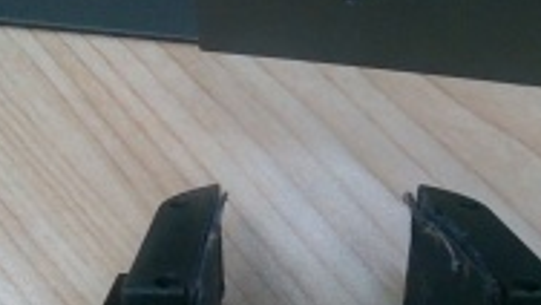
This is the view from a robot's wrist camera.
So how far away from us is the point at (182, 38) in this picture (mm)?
145 millimetres
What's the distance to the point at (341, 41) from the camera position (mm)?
135 millimetres
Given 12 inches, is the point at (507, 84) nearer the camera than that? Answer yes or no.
yes
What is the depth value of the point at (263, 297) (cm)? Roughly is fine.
11 centimetres
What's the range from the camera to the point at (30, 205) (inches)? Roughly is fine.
5 inches
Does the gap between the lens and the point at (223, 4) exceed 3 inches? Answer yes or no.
yes
